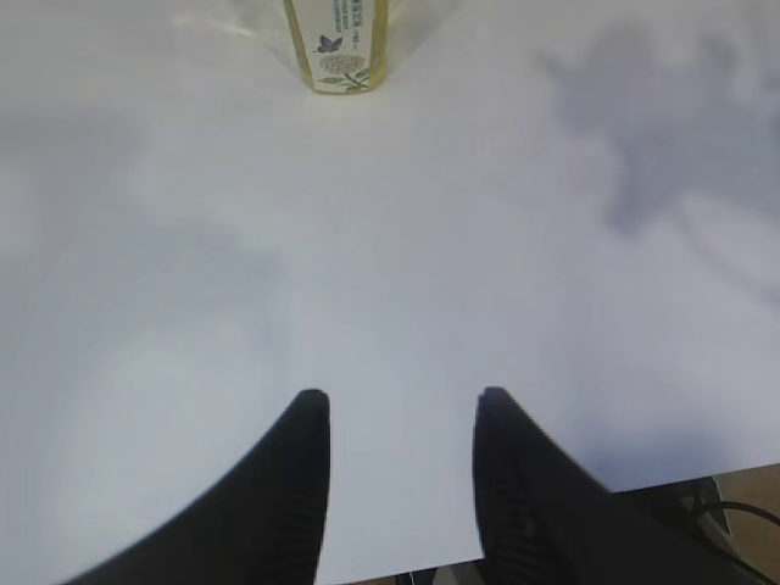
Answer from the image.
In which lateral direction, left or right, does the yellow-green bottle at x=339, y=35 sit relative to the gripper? Left.
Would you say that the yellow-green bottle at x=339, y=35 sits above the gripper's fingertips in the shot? Yes.
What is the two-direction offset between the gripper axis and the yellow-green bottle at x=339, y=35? Left 3.4 cm, then up 7.5 cm.
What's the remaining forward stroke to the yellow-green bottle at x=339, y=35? 27.6 cm.
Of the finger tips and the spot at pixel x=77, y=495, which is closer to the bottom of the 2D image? The spot at pixel x=77, y=495.
